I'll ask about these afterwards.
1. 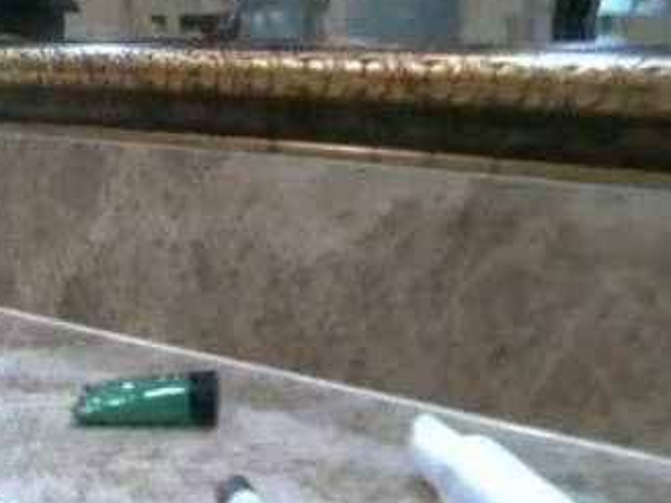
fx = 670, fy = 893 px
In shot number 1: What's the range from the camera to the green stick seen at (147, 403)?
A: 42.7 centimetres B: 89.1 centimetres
A: 42.7 centimetres
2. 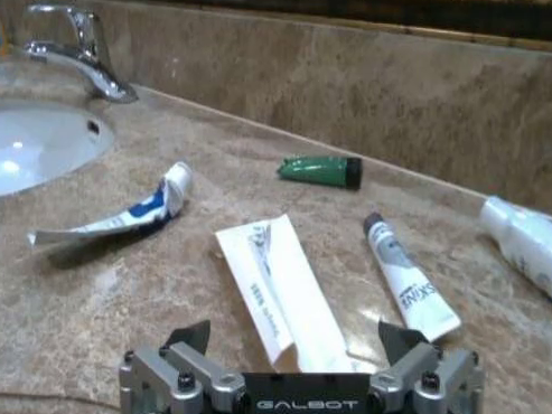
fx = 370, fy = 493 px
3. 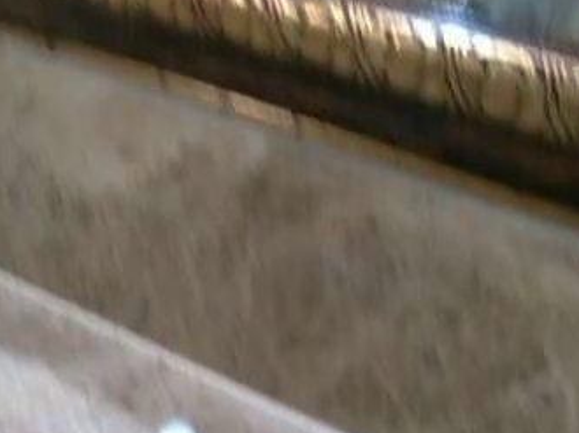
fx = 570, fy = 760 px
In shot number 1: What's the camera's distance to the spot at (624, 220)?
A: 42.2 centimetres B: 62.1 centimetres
A: 42.2 centimetres
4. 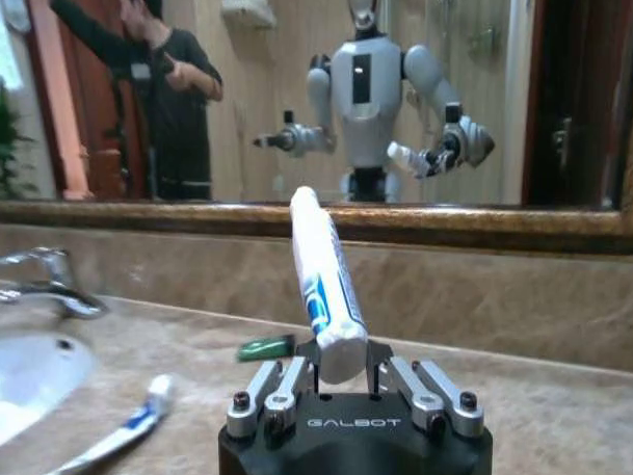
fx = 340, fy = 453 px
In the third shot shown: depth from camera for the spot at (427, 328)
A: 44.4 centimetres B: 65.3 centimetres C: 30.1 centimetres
C: 30.1 centimetres
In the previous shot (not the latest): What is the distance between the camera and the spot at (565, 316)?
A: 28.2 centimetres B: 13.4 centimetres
A: 28.2 centimetres
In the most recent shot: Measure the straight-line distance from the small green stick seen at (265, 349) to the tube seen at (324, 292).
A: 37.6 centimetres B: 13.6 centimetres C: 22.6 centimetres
A: 37.6 centimetres
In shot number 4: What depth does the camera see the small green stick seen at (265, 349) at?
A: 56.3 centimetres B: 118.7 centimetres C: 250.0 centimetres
A: 56.3 centimetres
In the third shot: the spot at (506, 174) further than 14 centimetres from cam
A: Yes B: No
A: Yes
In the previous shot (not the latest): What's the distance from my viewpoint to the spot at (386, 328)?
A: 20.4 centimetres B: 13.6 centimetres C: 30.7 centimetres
C: 30.7 centimetres
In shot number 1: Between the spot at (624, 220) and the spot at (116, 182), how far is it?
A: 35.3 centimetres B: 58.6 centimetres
A: 35.3 centimetres
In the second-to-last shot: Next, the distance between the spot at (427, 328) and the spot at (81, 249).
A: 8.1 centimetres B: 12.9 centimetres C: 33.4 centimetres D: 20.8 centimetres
D: 20.8 centimetres
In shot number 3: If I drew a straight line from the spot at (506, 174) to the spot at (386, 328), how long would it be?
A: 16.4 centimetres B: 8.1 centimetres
B: 8.1 centimetres
